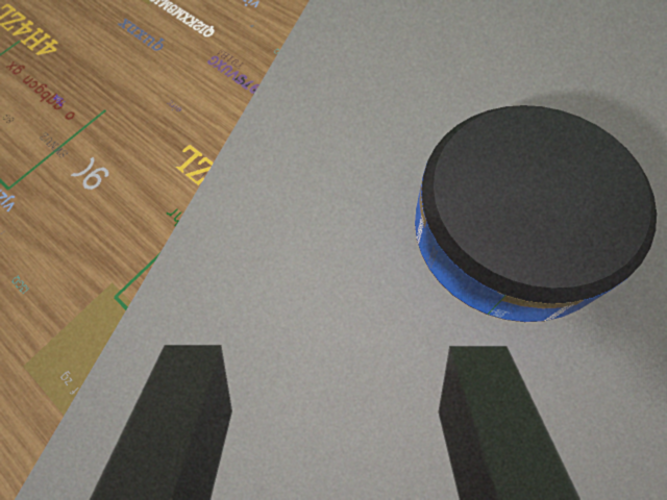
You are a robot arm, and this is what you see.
Tell me the distance between the camera and the can at (533, 213). Use mm. Format: JSON
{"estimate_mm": 162}
is the point at (549, 185) further away than 210 millimetres from cam
Format: JSON
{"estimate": false}
Is the point at (282, 22) or is the point at (652, 231) the farther one from the camera? Format: JSON
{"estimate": "point at (282, 22)"}
How far off is the point at (652, 231) from the can at (533, 213) (mm)? Format: JSON
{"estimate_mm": 42}
